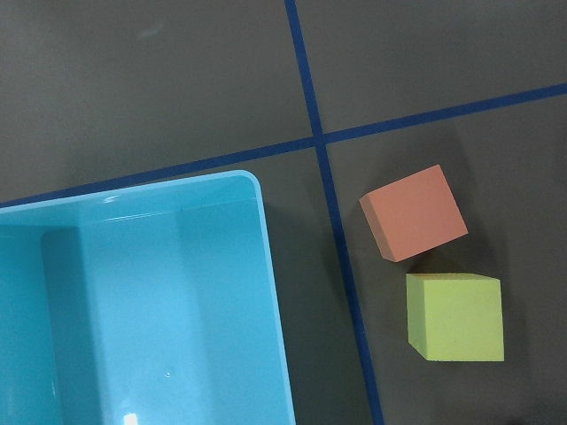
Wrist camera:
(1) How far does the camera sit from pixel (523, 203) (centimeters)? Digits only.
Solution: 38.7
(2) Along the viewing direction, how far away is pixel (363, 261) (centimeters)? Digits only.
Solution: 39.3
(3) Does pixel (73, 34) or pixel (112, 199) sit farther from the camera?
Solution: pixel (73, 34)
